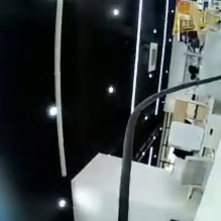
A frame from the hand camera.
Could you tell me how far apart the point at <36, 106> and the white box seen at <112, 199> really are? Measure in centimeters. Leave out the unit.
172.1
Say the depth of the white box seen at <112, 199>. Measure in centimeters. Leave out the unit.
285.6
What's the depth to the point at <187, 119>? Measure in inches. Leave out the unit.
124.3
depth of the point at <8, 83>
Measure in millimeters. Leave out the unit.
2415
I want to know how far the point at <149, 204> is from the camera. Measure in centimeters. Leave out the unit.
263.1
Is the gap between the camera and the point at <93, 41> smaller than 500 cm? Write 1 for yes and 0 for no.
1
